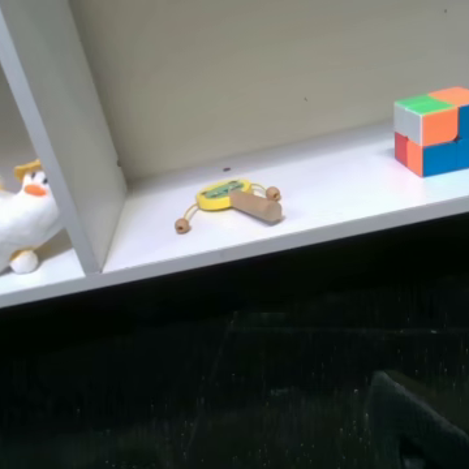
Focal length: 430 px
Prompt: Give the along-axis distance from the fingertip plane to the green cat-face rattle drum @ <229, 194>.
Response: 26.6 cm

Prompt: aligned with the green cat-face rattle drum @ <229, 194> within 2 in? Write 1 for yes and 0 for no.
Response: 0

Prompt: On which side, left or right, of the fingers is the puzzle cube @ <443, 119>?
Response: Right

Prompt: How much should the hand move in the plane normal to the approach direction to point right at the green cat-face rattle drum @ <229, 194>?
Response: Right 4.3 cm and down 6.6 cm

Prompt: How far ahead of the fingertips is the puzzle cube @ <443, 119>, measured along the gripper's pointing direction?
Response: 24.2 cm

